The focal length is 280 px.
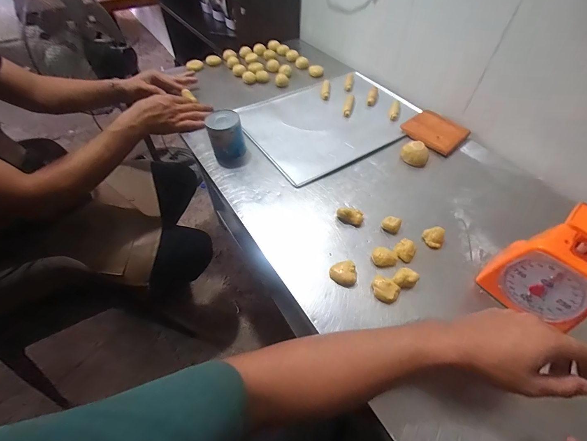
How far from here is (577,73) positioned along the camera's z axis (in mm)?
535

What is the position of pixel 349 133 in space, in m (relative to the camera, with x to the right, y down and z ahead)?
(0.142, -0.218, 0.689)

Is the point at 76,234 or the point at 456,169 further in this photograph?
the point at 76,234

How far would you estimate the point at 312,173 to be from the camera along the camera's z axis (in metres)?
0.592

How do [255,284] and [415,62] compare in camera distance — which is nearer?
[415,62]

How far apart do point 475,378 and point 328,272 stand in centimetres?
27.1

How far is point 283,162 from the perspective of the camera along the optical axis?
2.017 ft

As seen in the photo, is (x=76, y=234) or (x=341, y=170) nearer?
(x=341, y=170)

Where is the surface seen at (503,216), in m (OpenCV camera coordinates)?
(0.406, -0.007, 0.519)

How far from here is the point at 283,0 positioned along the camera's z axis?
1.047 meters

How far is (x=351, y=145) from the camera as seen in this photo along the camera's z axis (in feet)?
2.135

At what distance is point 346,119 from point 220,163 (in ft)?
1.161

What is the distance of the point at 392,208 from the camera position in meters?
0.546

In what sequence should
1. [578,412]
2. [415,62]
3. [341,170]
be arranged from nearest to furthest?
[578,412] → [341,170] → [415,62]

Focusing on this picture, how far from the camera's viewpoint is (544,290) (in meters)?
0.377

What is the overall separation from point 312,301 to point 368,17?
2.777ft

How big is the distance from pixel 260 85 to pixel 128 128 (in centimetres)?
41.4

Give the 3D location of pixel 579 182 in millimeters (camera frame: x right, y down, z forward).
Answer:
(600, -79, 557)

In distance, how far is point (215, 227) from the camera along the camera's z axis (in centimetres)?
147.9

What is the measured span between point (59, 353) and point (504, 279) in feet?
4.973

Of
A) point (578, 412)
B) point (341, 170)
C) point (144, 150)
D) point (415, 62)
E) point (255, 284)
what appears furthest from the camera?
point (144, 150)

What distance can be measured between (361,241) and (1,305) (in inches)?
29.16

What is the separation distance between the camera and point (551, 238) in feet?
1.245
